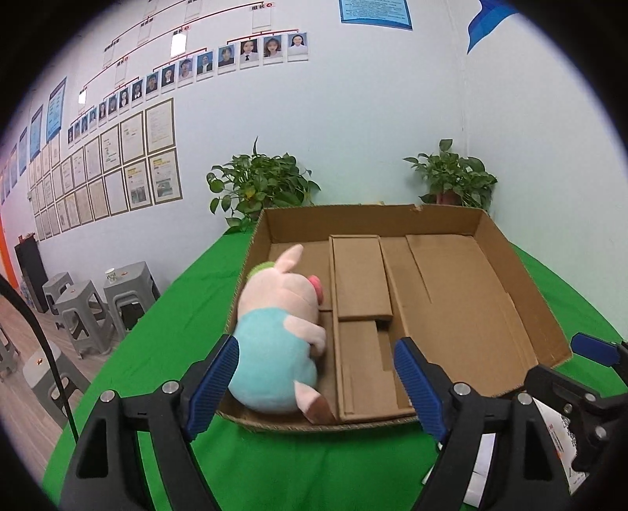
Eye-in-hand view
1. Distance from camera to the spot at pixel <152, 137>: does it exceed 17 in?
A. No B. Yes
B
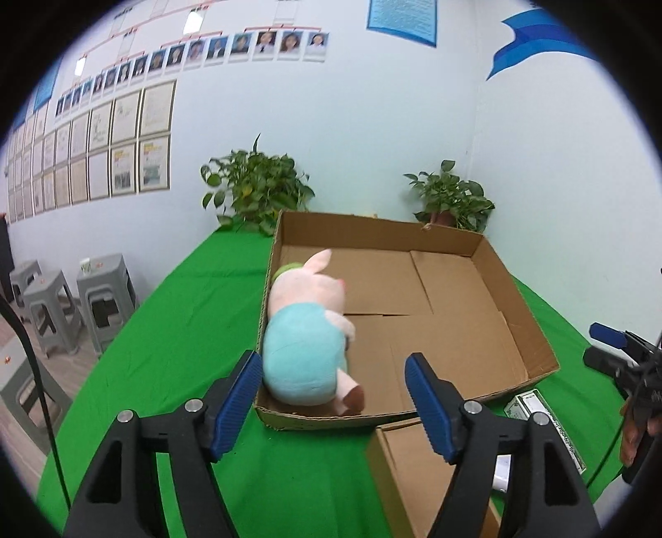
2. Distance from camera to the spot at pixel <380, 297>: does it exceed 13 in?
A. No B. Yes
B
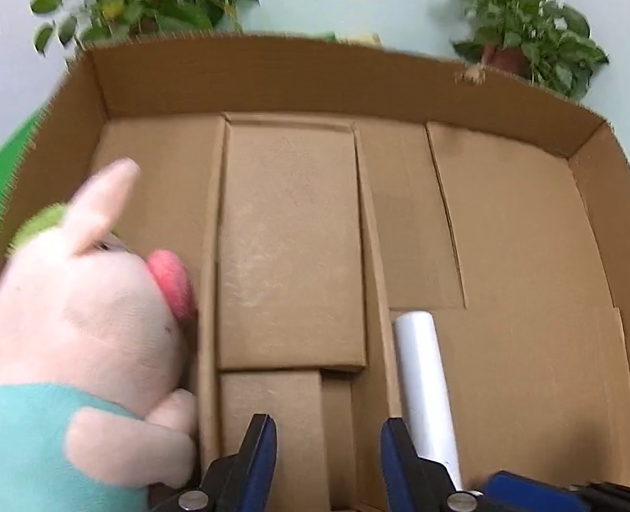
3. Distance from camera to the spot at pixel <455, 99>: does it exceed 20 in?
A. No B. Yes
A
